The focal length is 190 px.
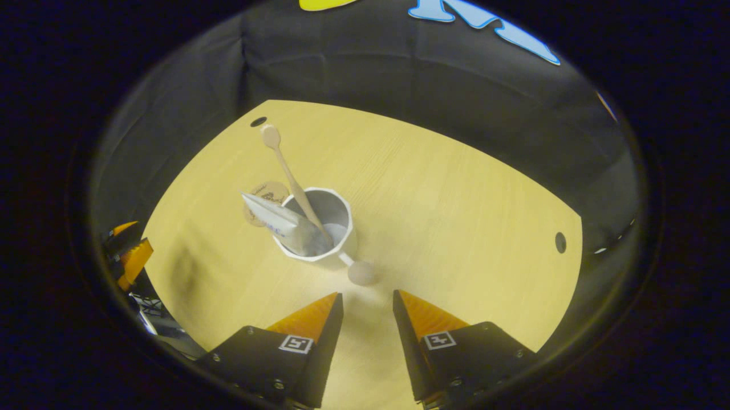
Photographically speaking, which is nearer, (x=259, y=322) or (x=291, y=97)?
(x=259, y=322)

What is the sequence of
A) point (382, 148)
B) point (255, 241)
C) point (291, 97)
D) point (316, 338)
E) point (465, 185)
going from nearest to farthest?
point (316, 338)
point (255, 241)
point (465, 185)
point (382, 148)
point (291, 97)

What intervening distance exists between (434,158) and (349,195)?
7.96 inches

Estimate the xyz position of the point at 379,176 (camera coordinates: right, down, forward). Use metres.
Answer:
(0.025, -0.069, 0.328)

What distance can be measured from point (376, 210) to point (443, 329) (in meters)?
0.23

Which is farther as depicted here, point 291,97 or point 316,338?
point 291,97

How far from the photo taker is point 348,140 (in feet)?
1.26

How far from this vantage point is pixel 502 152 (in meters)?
0.39

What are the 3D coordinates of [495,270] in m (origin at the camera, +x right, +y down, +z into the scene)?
(0.207, 0.111, 0.222)

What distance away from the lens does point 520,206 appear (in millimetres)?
281

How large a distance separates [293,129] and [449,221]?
448mm

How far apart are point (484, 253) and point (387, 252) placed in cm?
15.9

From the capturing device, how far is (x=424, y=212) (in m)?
0.28

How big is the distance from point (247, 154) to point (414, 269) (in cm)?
47.8

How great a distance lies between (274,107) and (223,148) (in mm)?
266

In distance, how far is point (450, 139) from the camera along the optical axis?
39.3cm

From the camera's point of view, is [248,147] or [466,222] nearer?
[466,222]

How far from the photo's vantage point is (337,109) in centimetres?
47.2

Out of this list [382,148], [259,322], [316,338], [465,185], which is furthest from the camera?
[382,148]

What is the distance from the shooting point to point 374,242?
262mm

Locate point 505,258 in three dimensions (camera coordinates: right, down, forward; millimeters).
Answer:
(233, 93, 230)

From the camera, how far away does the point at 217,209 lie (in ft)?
0.99

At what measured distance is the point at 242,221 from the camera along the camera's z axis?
286mm
